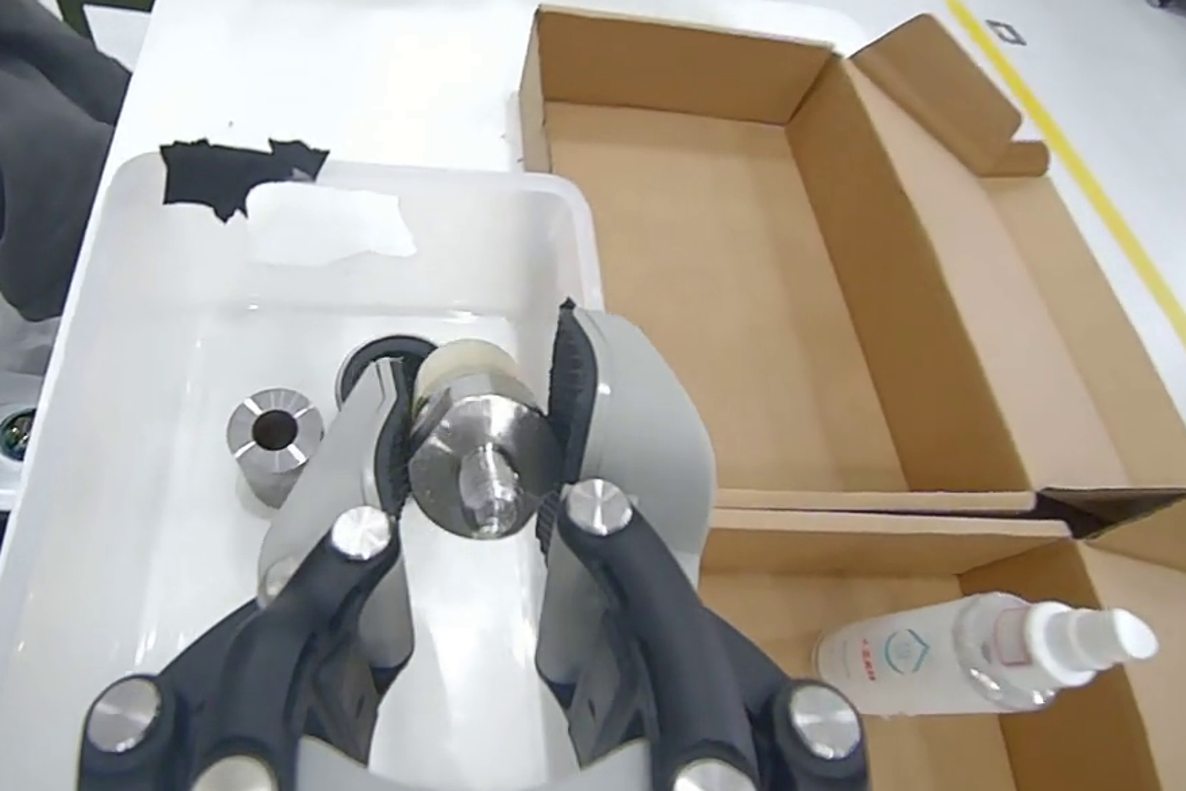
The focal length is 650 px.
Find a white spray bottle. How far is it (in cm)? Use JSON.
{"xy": [955, 656], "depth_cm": 21.5}
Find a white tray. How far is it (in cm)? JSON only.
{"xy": [65, 432], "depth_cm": 20.7}
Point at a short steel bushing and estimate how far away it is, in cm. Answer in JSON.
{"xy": [278, 448], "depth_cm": 27.4}
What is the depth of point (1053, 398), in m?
0.365
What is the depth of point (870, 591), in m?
0.314
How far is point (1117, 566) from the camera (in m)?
0.279
